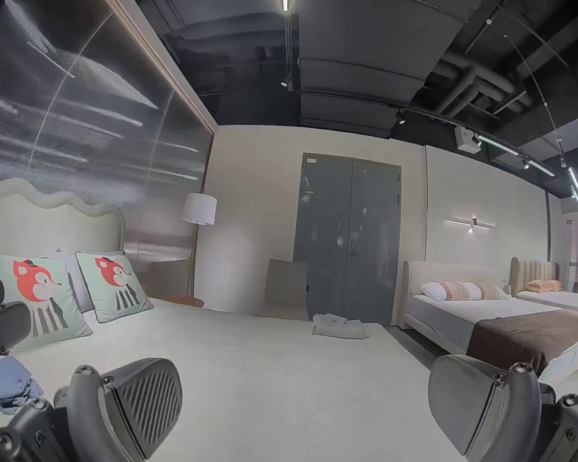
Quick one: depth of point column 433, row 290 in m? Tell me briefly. From where the picture was taken, point column 433, row 290 is about 2.29 meters away.
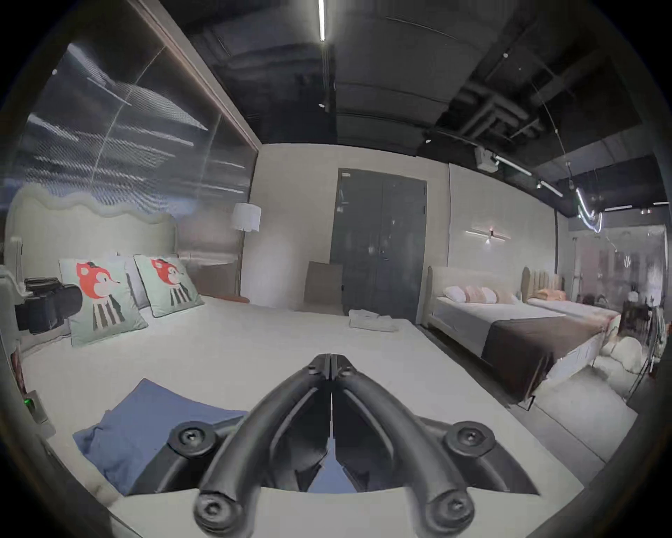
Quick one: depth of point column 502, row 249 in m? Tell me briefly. From where the picture was taken, point column 502, row 249 is about 2.89 meters away.
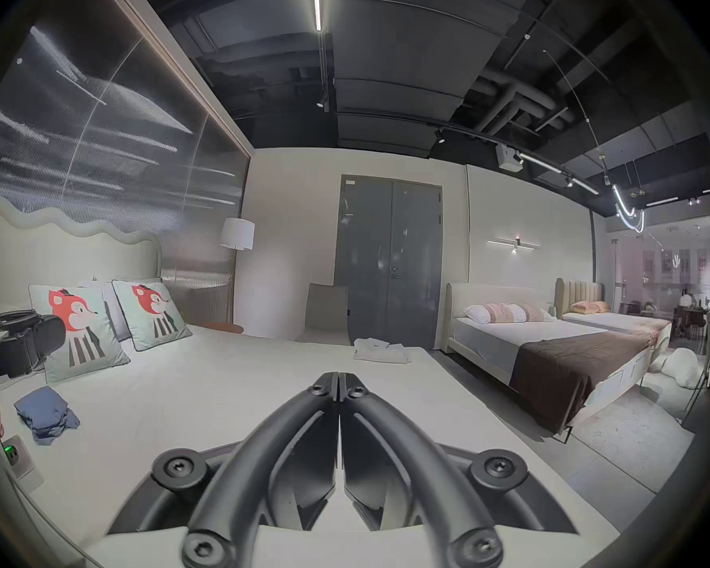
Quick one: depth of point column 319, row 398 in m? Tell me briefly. From where the picture was taken, point column 319, row 398 is about 0.09 meters away.
